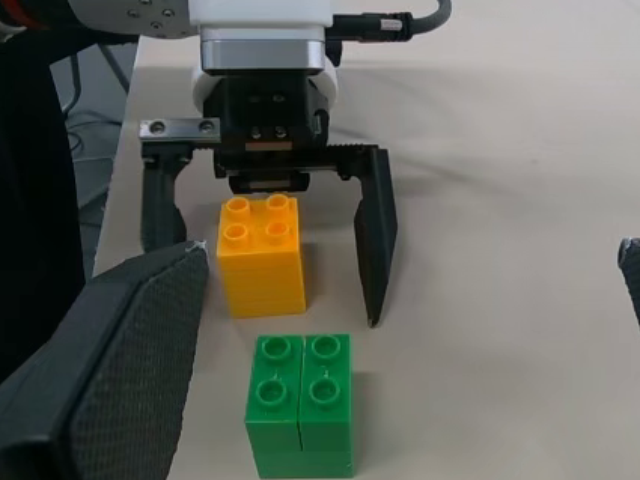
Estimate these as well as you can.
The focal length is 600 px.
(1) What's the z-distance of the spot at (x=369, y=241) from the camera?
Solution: about 9.4 inches
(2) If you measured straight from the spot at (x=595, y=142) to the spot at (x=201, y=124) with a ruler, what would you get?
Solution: about 8.4 inches
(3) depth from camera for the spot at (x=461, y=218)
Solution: about 10.8 inches
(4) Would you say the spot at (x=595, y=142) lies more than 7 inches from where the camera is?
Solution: yes
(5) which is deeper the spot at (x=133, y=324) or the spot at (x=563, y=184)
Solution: the spot at (x=563, y=184)
